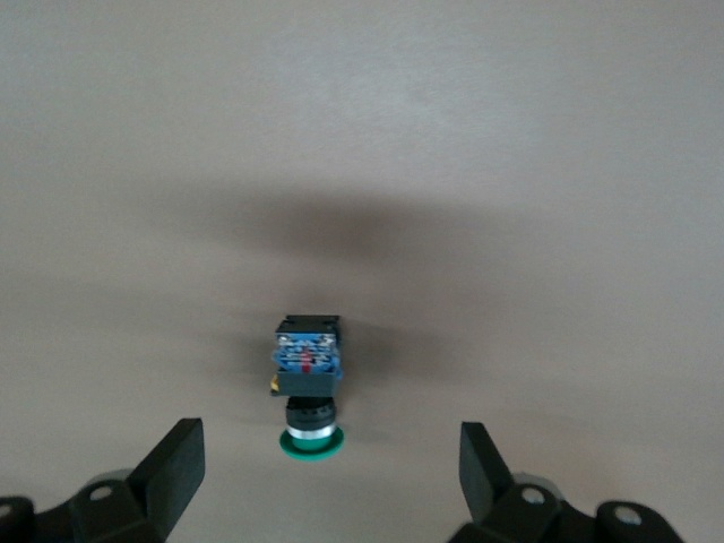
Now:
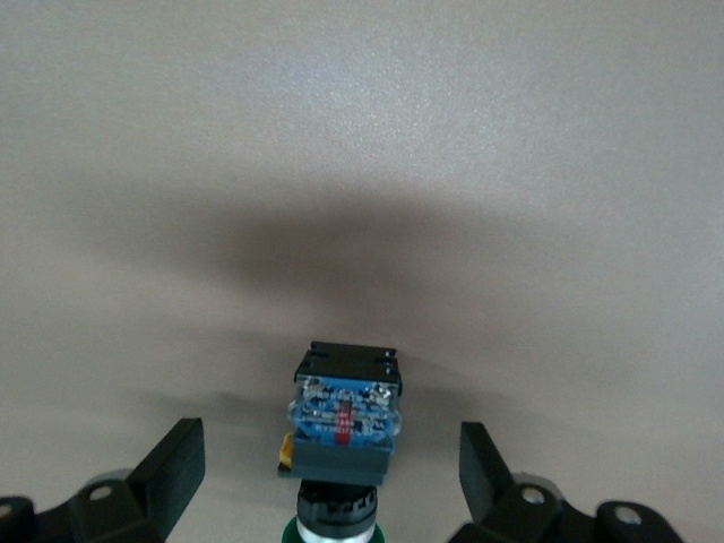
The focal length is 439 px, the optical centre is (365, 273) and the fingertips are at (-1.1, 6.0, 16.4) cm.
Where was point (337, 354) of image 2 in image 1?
[300, 321]
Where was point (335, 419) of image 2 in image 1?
[300, 357]
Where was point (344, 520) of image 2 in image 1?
[312, 419]
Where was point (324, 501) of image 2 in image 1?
[299, 408]
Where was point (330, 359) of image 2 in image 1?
[295, 323]
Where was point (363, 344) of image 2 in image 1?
[318, 313]
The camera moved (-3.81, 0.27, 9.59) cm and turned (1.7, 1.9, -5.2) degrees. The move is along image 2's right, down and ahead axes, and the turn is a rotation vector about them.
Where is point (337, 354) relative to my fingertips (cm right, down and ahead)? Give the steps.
In image 1: (300, 321)
Lens distortion: small
With the camera's turn undone = (300, 321) rotated by (-1.7, -1.9, 5.2) degrees = (280, 328)
Shift in x = 280 − 337 = -57 px
Pixels from centre = 280 − 365 = -85 px
Depth = (focal length × move right − pixels from centre × move ahead) ÷ shift = (439 × (-3.81) − (-85) × 9.59) ÷ (-57) = (-1672.59 − (-815.15)) ÷ (-57) = -857.44 ÷ (-57) = 15.0 cm
Right of the camera = (x − centre x) × depth ÷ focal length = (337 − 365) × 15.0 ÷ 439 = -1.0 cm
Down from the camera = (y − centre y) × depth ÷ focal length = (354 − 273) × 15.0 ÷ 439 = 2.8 cm
From the fingertips = (right, down, depth) − fingertips = (-1.0, 2.8, 15.0) − (-1.1, 6.0, 16.4) = (0.1, -3.2, -1.4) cm
If I closed now, would that point be between the fingertips? no
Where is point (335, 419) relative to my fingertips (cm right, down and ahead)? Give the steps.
In image 1: (300, 357)
Lens distortion: small
With the camera's turn undone = (300, 357) rotated by (-1.7, -1.9, 5.2) degrees = (277, 364)
Shift in x = 277 − 335 = -58 px
Pixels from centre = 277 − 365 = -88 px
Depth = (focal length × move right − pixels from centre × move ahead) ÷ shift = (439 × (-3.81) − (-88) × 9.59) ÷ (-58) = (-1672.59 − (-843.92)) ÷ (-58) = -828.67 ÷ (-58) = 14.3 cm
Right of the camera = (x − centre x) × depth ÷ focal length = (335 − 365) × 14.3 ÷ 439 = -1.0 cm
Down from the camera = (y − centre y) × depth ÷ focal length = (419 − 273) × 14.3 ÷ 439 = 4.8 cm
From the fingertips = (right, down, depth) − fingertips = (-1.0, 4.8, 14.3) − (-1.1, 6.0, 16.4) = (0.1, -1.2, -2.1) cm
If I closed now, would that point be between the fingertips? maybe
